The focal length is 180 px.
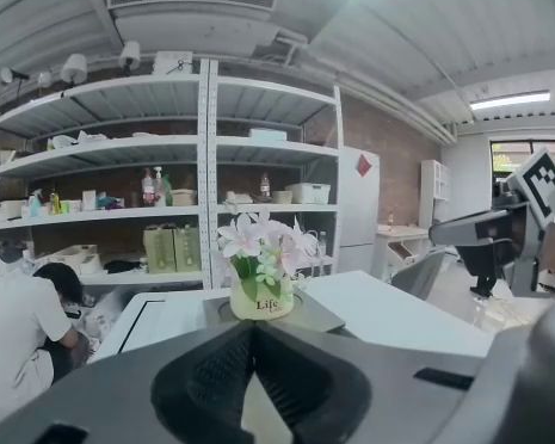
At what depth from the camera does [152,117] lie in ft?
4.133

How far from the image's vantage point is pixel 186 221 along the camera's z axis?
1480 millimetres

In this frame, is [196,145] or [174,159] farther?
[174,159]

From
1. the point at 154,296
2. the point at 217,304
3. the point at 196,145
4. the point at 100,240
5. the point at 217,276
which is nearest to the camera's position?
the point at 217,304

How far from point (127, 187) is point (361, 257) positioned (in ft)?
7.488

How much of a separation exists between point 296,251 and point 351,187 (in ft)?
4.707

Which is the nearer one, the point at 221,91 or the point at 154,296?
the point at 154,296

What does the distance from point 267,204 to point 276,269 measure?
37.62 inches

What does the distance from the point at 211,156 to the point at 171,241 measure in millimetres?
577

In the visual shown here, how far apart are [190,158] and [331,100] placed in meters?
1.219

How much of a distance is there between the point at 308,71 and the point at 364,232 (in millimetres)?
1772

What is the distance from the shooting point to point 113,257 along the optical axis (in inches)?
45.81

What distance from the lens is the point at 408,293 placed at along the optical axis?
0.889 metres

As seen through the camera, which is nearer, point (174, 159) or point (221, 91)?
point (221, 91)

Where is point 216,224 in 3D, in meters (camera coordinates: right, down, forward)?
(-0.370, 0.016, 1.057)

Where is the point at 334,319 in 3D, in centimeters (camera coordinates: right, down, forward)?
(11.4, 18.2, 31.5)

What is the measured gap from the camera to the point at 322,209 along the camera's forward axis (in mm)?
1338

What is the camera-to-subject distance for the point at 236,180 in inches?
67.38

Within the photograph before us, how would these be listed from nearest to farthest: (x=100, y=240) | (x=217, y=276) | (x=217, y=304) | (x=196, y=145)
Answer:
(x=217, y=304), (x=196, y=145), (x=217, y=276), (x=100, y=240)

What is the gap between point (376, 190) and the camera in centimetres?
164.1

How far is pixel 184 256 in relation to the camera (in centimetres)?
102.0

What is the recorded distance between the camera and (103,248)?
1240 millimetres

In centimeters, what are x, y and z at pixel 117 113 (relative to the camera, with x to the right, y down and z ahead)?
(-130.5, -96.5, 105.2)
